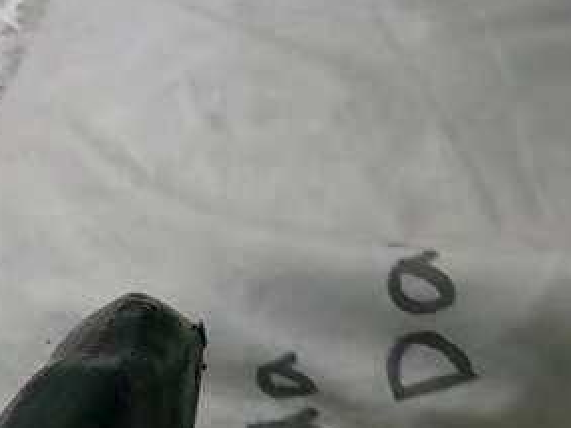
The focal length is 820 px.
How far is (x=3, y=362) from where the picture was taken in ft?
0.759

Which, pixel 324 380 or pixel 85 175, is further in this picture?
pixel 85 175

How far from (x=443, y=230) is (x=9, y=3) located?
45.0 centimetres

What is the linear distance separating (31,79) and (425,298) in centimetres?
18.9

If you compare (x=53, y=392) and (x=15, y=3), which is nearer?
(x=53, y=392)

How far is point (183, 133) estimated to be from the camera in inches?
10.13

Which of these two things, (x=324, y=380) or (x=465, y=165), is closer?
(x=324, y=380)

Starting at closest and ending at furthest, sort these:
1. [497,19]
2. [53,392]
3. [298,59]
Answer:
[53,392] < [298,59] < [497,19]

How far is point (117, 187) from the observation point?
0.815 ft

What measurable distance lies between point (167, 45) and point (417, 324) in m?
0.140

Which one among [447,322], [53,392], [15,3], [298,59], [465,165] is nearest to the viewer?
[53,392]

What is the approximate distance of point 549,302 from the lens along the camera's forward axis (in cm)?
20.4

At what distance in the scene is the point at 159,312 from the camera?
0.314ft

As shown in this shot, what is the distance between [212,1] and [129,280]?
12.5cm

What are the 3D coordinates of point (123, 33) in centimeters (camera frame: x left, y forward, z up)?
(5.6, 30.7, 6.3)

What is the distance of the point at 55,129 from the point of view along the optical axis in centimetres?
27.9

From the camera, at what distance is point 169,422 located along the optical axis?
8.8cm

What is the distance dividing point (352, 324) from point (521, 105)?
0.363 feet

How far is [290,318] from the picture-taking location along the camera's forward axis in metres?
0.212

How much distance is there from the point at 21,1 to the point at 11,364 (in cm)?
41.9

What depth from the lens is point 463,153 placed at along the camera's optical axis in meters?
0.249

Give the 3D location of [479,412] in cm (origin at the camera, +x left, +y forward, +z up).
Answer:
(-5.1, 20.9, -5.3)

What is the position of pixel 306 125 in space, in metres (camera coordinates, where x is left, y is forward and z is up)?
(-0.007, 0.255, 0.026)
